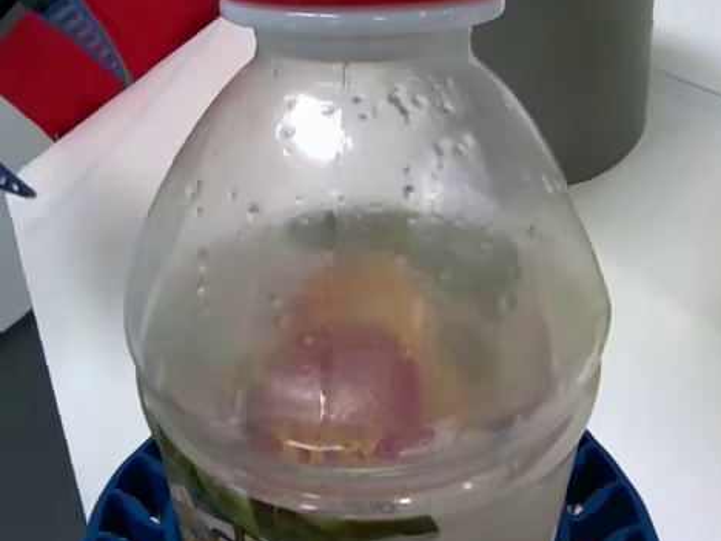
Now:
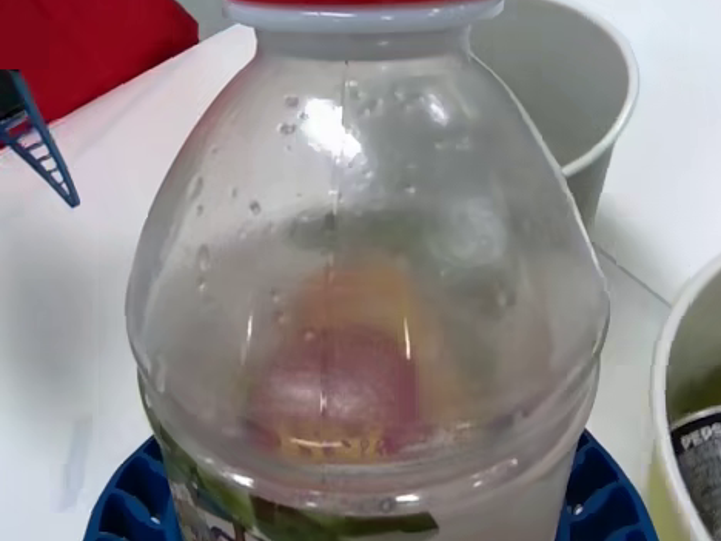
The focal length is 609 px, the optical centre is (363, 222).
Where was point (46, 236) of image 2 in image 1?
[114, 194]
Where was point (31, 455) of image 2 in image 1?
[123, 374]
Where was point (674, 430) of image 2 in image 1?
out of view
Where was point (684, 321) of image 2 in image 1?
out of view
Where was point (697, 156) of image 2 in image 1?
out of view
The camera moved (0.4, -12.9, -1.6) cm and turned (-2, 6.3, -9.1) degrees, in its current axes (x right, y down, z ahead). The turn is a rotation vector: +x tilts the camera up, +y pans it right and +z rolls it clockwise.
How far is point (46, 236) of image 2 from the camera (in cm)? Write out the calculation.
Same point in image 1: (114, 194)
Lens distortion: small
Corrected for the turn = (114, 194) rotated by (2, -6.3, 9.1) degrees = (41, 124)
Parallax in y = 124 − 236 = -112 px
Pixels from centre = 124 − 222 = -98 px
Depth = (focal length × move down − pixels from centre × move ahead) / parallax = (609 × (-12.9) − (-98) × (-1.6)) / (-112) = (-7856.1 − 156.8) / (-112) = -8012.9 / (-112) = 71.5 cm
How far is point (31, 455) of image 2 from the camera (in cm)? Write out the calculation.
Same point in image 1: (123, 374)
Lens distortion: small
Corrected for the turn = (123, 374) rotated by (2, -6.3, 9.1) degrees = (23, 312)
Parallax in y = 312 − 455 = -143 px
Pixels from centre = 312 − 222 = 90 px
Depth = (focal length × move down − pixels from centre × move ahead) / parallax = (609 × (-12.9) − 90 × (-1.6)) / (-143) = (-7856.1 − (-144)) / (-143) = -7712.1 / (-143) = 53.9 cm
